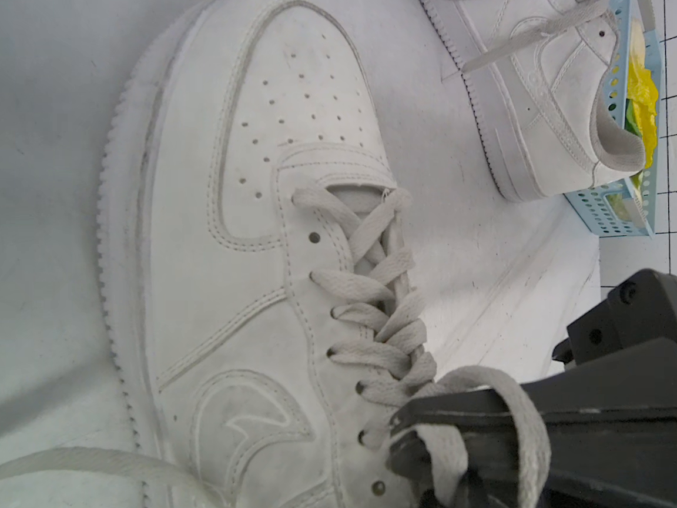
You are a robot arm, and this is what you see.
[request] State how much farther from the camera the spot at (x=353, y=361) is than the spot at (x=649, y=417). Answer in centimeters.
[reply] 4.1 cm
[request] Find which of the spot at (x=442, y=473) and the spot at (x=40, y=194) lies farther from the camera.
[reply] the spot at (x=40, y=194)
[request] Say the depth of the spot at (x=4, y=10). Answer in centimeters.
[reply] 15.3 cm
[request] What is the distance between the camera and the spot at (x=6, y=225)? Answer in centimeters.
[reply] 15.0 cm
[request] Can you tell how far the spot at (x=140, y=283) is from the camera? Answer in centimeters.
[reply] 14.4 cm
